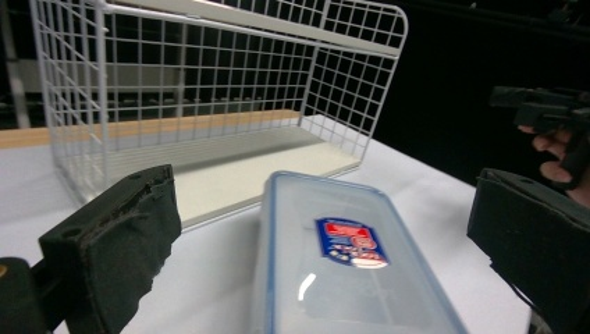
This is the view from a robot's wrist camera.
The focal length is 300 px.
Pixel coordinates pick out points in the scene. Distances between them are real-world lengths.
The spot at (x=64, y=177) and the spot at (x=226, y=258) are 8 inches apart.
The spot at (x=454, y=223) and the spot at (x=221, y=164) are 13 inches apart.
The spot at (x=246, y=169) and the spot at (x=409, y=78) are 41 inches apart.
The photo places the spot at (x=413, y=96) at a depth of 48 inches.
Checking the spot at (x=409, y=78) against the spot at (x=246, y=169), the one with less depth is the spot at (x=246, y=169).
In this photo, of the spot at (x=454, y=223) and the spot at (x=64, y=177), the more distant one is the spot at (x=454, y=223).
